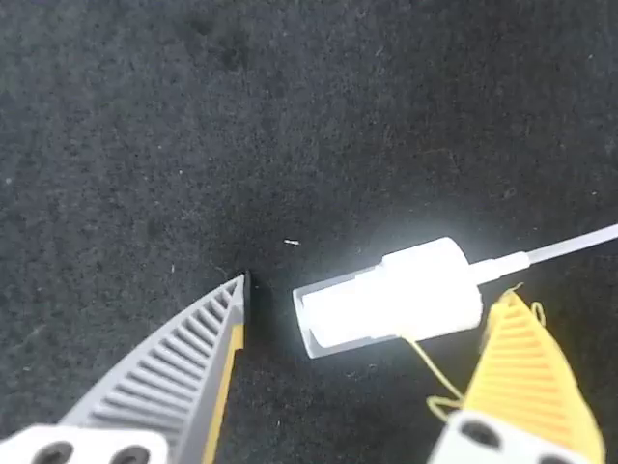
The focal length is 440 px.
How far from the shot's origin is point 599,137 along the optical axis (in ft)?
0.401

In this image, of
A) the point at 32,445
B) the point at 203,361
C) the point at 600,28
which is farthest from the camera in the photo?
the point at 600,28

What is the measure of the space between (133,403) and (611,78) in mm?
144

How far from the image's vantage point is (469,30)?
0.394 feet

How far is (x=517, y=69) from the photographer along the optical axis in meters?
0.121

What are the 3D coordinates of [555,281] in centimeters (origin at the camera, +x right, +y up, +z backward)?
(7.3, -1.6, -12.5)

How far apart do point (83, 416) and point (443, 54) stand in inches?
4.77

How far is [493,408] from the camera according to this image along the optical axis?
85 millimetres

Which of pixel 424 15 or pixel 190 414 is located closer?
pixel 190 414

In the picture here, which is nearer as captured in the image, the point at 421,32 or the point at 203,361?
the point at 203,361

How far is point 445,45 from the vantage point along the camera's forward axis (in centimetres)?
12.1

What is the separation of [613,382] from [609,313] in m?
0.019

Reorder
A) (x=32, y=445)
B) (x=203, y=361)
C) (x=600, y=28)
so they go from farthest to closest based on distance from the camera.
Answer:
(x=600, y=28)
(x=203, y=361)
(x=32, y=445)

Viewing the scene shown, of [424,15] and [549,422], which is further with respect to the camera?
[424,15]

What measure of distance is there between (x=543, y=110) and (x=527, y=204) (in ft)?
0.086

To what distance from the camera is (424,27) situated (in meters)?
0.121

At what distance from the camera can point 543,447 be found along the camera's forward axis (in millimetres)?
71

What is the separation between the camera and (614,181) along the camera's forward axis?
123 millimetres

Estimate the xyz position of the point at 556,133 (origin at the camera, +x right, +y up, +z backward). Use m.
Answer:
(0.072, 0.026, -0.123)

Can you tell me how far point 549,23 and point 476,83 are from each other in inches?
0.97

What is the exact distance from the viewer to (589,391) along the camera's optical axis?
0.124 meters

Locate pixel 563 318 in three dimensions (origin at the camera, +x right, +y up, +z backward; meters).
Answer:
(0.076, -0.026, -0.125)
